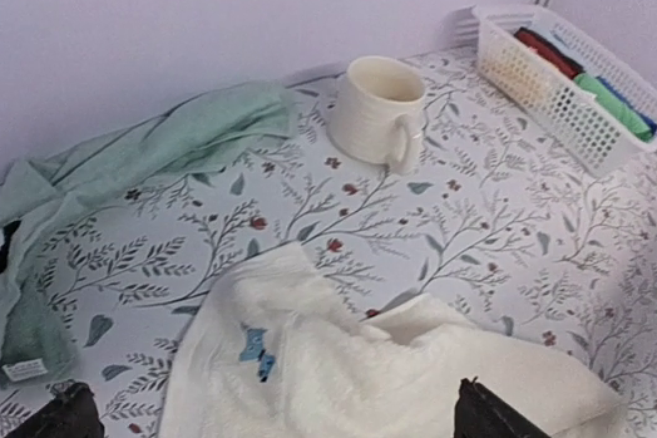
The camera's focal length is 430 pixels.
Q: In a straight line, how far is the mug from the fingertips? (in millimetres) Roughly is fine. Answer in a sentence.
A: The gap is 365 mm.
Q: In a straight line, how far is the green towel seen at (x=19, y=336) from the fingertips? (in millimetres) Roughly is fine. Answer in a sentence.
A: The gap is 285 mm.
